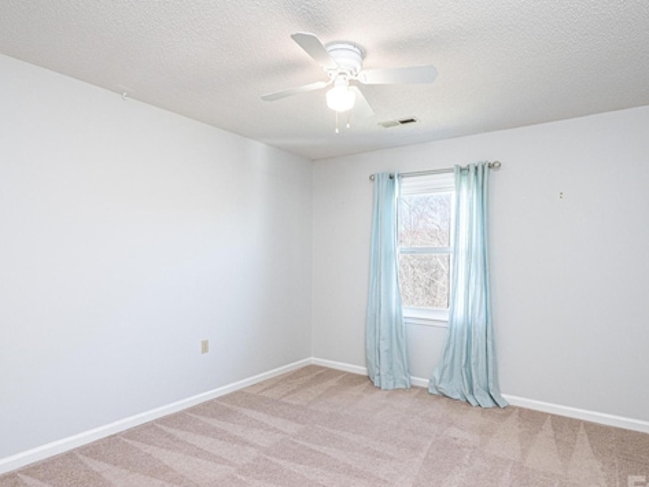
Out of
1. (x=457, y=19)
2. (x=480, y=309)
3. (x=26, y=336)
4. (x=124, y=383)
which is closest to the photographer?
(x=457, y=19)

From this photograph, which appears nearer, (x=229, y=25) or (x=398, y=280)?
(x=229, y=25)

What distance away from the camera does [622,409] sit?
309cm

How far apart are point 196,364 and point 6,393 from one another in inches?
54.5

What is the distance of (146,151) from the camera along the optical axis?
3196 mm

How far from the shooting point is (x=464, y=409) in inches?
136

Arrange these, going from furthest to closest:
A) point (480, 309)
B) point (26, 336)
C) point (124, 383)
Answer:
point (480, 309) → point (124, 383) → point (26, 336)

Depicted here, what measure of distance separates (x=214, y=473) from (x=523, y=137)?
11.5ft

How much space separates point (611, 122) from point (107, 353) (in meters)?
4.16

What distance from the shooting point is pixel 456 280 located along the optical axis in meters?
3.81

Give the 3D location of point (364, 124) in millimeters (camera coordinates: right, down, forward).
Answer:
(344, -1025, 3574)

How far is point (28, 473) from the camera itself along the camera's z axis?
7.75 ft

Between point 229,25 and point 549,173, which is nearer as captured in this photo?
point 229,25

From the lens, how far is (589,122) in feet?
10.9

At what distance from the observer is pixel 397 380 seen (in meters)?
4.07

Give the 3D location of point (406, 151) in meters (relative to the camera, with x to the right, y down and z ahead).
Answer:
(0.85, -0.94, 4.25)

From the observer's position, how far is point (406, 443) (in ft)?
9.23

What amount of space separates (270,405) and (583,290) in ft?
9.02

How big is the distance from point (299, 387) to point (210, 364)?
90 cm

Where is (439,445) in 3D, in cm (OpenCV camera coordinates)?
(79, 139, 279)

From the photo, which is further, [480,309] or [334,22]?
[480,309]

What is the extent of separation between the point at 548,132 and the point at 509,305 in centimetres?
151

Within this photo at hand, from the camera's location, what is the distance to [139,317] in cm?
312
